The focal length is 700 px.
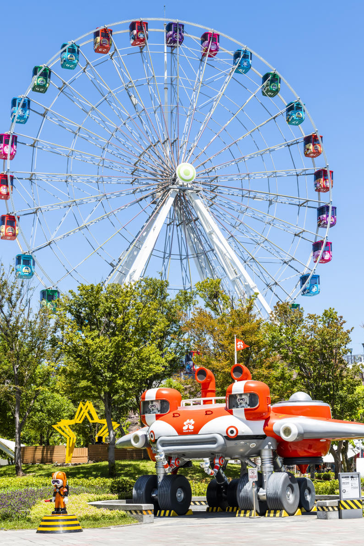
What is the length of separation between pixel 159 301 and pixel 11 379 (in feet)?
41.4

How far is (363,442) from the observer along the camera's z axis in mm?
39527

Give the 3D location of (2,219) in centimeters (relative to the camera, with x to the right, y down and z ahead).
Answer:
(-910, -273, 3562)

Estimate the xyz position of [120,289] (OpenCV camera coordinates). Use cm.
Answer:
(-303, 81, 3430)

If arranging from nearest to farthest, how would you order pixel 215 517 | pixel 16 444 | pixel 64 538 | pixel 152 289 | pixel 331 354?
pixel 64 538
pixel 215 517
pixel 331 354
pixel 16 444
pixel 152 289

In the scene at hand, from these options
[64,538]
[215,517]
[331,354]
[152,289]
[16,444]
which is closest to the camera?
[64,538]

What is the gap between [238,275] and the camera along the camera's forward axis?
37150 millimetres

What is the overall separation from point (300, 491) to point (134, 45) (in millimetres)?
27676

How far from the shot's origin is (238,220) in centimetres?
3958

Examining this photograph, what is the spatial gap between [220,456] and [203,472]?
641 inches

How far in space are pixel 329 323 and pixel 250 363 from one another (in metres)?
4.88

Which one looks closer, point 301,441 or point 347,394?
point 301,441

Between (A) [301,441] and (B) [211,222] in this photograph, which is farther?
(B) [211,222]

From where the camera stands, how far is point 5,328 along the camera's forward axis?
121 ft

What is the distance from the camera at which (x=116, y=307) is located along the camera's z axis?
111 feet

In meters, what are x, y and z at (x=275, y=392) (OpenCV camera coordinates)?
(4.50, 5.77, 33.86)

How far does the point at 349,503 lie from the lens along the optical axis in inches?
708

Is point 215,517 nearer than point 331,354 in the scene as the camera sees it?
Yes

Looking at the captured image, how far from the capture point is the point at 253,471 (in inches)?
726

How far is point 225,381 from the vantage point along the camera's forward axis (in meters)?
33.0

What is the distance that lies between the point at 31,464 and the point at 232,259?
18402 millimetres

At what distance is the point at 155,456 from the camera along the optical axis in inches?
778

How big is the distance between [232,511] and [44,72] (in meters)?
25.4
